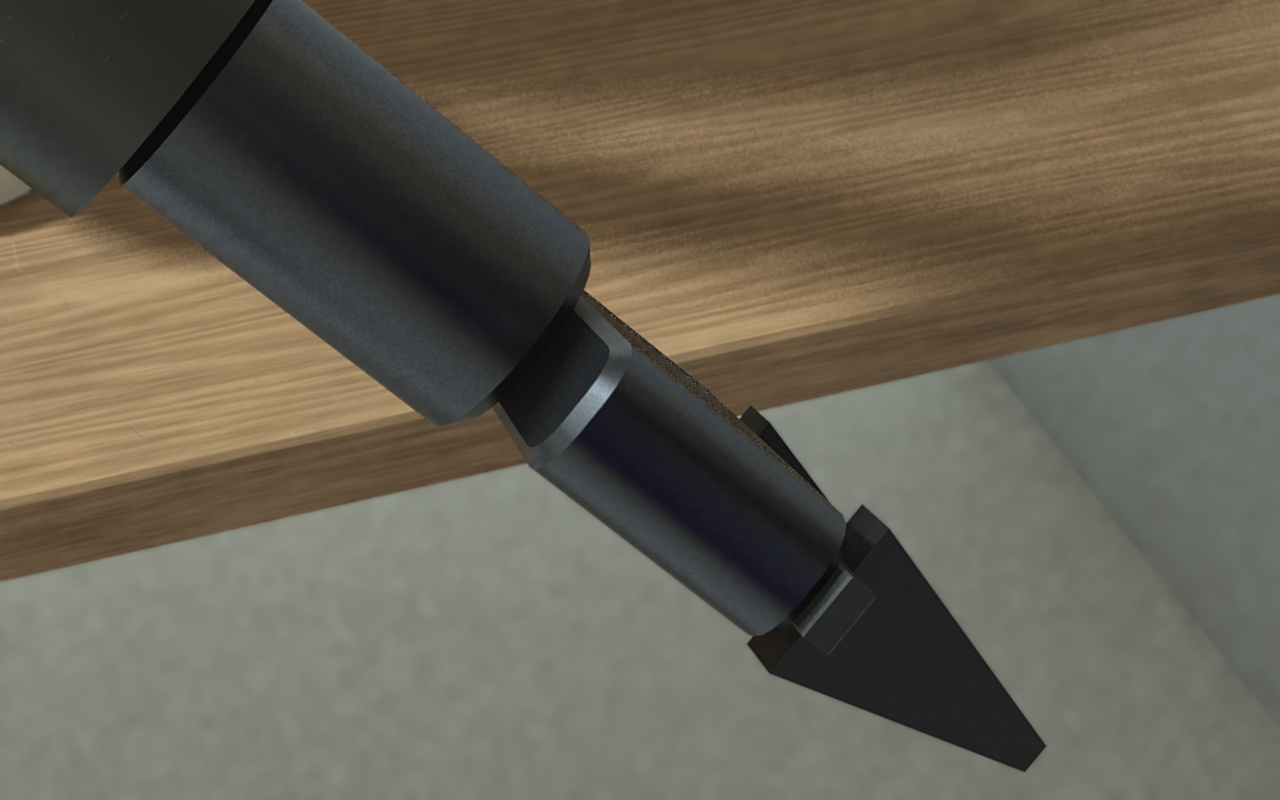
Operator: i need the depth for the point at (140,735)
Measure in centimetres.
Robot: 170.0
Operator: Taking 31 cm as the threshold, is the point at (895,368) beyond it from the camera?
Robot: yes
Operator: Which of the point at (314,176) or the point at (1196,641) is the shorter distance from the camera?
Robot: point at (314,176)
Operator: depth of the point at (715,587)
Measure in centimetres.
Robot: 35.2
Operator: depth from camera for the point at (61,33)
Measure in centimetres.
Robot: 33.8
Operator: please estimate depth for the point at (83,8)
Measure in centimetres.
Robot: 33.7
